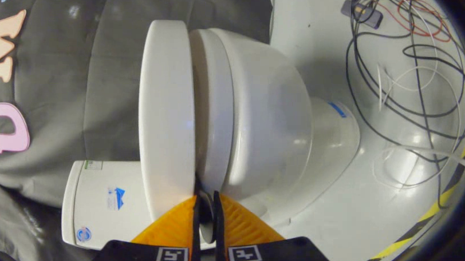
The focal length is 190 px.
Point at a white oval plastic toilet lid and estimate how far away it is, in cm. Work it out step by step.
Location: (175, 163)
Edge pixels: (138, 120), (193, 119)
Apparent size = √((193 − 138)² + (120 − 119)²) = 55 px
True size ≈ 3.7 cm
Distance from the camera = focal length × true size / apparent size = 190 × 3.7 / 55 = 12.8 cm
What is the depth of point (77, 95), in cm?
57.2
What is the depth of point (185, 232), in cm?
8.9
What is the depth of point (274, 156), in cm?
15.4
